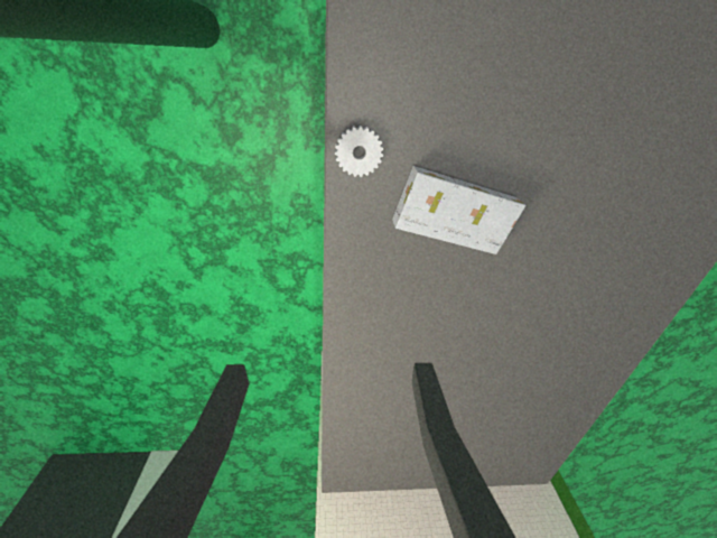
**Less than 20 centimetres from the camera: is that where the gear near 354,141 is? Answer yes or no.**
No.

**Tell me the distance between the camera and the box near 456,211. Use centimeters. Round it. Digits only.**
38

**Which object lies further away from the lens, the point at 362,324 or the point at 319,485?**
point at 319,485

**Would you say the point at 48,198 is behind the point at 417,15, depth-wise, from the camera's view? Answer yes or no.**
Yes.

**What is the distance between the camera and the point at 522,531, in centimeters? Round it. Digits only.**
75

